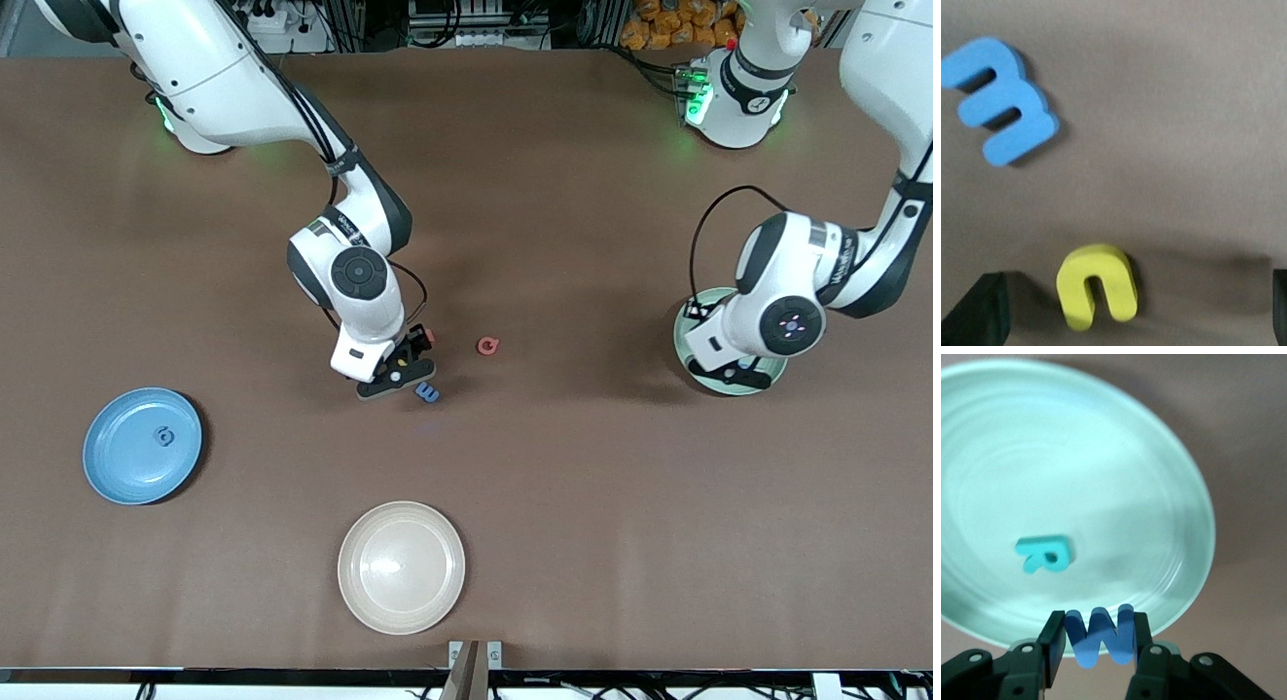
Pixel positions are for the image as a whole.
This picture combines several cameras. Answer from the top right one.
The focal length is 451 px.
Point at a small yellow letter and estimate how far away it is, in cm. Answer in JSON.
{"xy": [1098, 260], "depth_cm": 14.1}
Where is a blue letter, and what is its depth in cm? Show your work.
Position in the image: (994, 100)
Opposite edges: (963, 45), (1030, 151)
Apparent size = √((1030 - 963)² + (151 - 45)²) = 125 px
Physical size ≈ 3.7 cm
Depth = focal length × physical size / apparent size = 451 × 3.7 / 125 = 13.3 cm
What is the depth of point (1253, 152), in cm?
14.8
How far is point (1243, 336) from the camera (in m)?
0.153
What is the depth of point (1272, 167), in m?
0.148
